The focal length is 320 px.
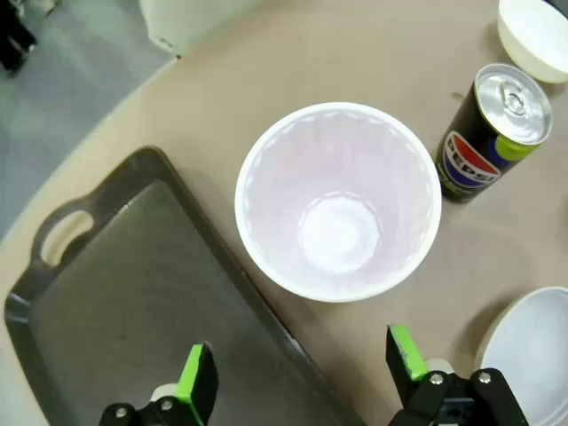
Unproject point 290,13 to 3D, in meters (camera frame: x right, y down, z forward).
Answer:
(0.008, -0.224, 0.304)

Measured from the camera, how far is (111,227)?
0.282m

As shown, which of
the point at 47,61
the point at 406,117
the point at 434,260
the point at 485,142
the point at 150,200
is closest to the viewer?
the point at 485,142

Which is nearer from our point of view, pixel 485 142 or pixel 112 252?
pixel 485 142

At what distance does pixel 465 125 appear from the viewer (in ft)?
0.503

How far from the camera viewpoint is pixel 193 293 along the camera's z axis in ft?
0.829

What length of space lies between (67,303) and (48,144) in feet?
4.729

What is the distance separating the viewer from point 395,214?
20.2 cm

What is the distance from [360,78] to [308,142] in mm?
141

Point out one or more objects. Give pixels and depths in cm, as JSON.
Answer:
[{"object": "white cup", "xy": [337, 199], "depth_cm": 25.1}, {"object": "Pepsi can", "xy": [487, 133], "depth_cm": 13.6}]

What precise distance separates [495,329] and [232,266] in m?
0.196

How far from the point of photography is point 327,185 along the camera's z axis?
237mm

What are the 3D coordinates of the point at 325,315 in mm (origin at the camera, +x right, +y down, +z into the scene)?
(32, 74, 237)

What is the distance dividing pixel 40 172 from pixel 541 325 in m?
1.775

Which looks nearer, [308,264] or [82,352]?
[308,264]

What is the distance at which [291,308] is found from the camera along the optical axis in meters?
0.243

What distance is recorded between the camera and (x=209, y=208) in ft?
0.891

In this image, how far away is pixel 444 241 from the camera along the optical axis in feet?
0.759
